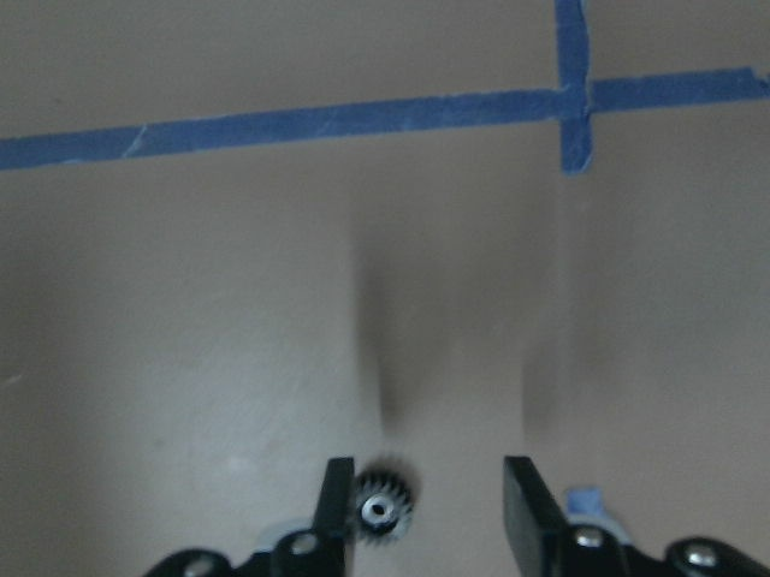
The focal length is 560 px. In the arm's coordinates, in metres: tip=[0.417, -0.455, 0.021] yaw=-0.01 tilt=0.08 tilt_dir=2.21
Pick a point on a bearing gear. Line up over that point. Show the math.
Bearing gear: at (383, 511)
Going straight down, the gripper lands at: (428, 463)
Offset right in the picture: about -0.015 m
Offset up in the picture: about -0.016 m
Picture right, in the arm's axes = (cos(yaw), sin(yaw)) = (cos(-0.01), sin(-0.01)) = (1.000, -0.010)
Picture up, in the arm's axes = (-sin(yaw), cos(yaw)) = (0.010, 1.000)
Move = offset right * picture right + offset up * picture up = -0.015 * (1.000, -0.010) + (-0.016) * (0.010, 1.000) = (-0.015, -0.016) m
Target = tip + move = (0.417, -0.455) + (-0.015, -0.016) = (0.402, -0.471) m
Length of the move = sqrt((-0.015)^2 + (-0.016)^2) = 0.022 m
Lined up to begin with (within 0.02 m)? 0.022 >= 0.02, so no
